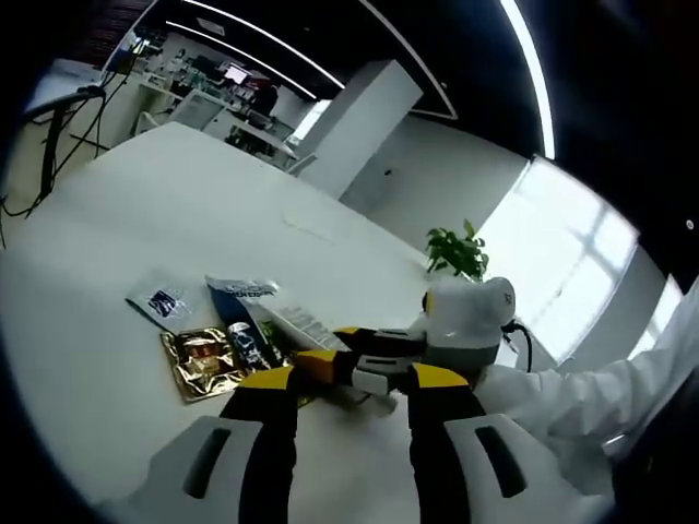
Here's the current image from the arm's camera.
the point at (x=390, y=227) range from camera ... 326.8 centimetres.
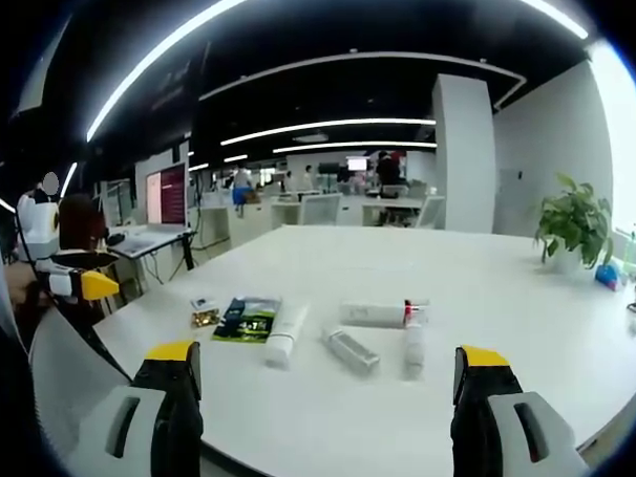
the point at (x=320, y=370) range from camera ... 28.2 centimetres.
